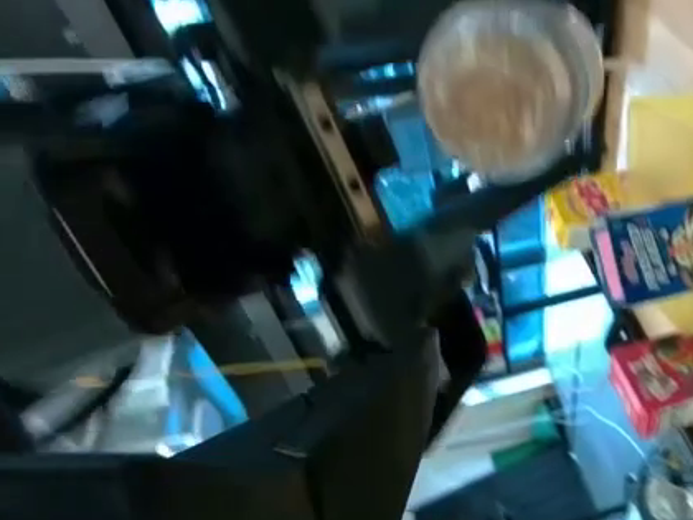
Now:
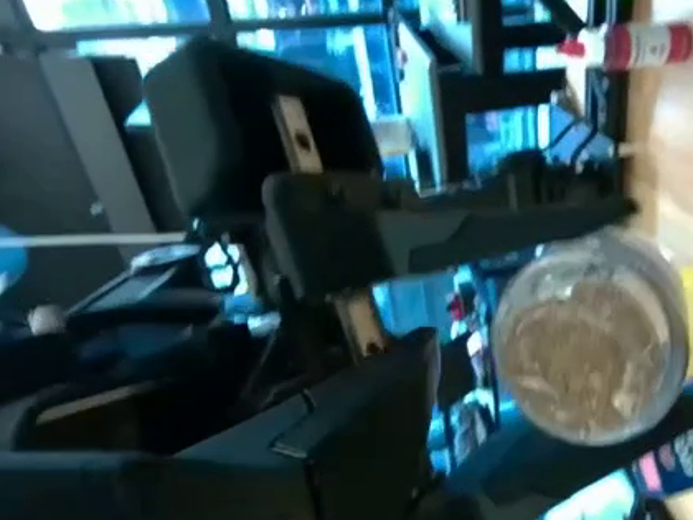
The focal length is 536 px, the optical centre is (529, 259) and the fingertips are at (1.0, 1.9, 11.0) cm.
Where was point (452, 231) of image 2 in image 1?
[380, 2]
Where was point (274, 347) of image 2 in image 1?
[239, 123]
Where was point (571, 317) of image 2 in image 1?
[477, 64]
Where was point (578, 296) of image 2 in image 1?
[481, 45]
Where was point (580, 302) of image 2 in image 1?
[483, 50]
